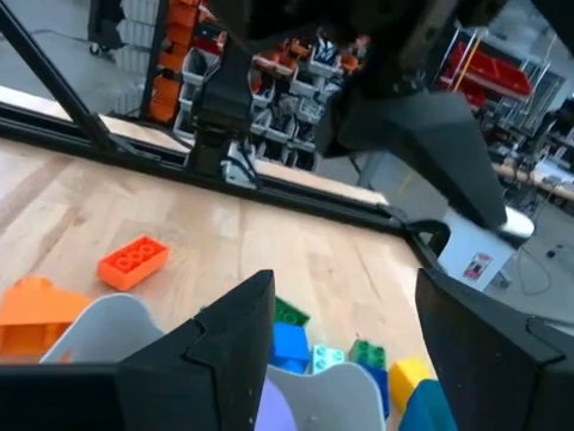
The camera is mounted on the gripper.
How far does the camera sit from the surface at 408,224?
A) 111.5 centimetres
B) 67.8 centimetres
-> B
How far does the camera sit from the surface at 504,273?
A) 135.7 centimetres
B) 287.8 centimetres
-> B
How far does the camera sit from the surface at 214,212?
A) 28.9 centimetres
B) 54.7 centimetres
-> B
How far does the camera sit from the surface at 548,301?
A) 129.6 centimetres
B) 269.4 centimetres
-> B
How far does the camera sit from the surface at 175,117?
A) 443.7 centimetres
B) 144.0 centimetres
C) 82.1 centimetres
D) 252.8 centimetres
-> D
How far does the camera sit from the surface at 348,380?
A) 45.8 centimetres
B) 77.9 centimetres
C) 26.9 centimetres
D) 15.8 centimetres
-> C
